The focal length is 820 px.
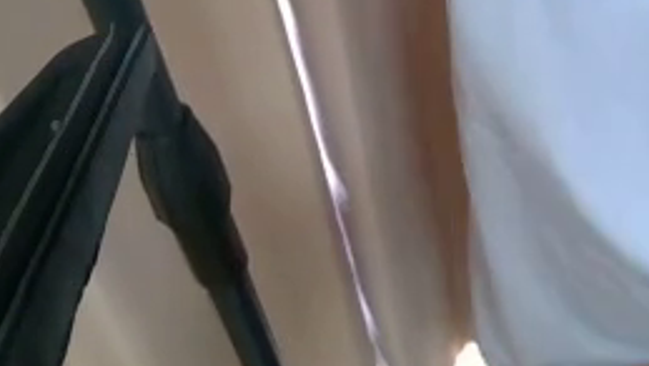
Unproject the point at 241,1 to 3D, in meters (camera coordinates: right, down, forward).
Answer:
(-0.050, -0.112, 0.494)

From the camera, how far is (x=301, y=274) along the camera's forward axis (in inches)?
27.43

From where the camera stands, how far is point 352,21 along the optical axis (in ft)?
1.72

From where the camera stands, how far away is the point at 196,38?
0.51m

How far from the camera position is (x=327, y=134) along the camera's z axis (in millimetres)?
587

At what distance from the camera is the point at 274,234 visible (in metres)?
0.66

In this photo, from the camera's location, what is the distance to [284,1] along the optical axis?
1.635 feet

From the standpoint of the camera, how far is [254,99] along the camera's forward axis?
21.73 inches

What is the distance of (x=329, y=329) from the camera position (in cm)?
75.7

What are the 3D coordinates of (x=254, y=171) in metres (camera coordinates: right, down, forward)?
(-0.050, -0.010, 0.602)

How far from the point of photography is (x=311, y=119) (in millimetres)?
575
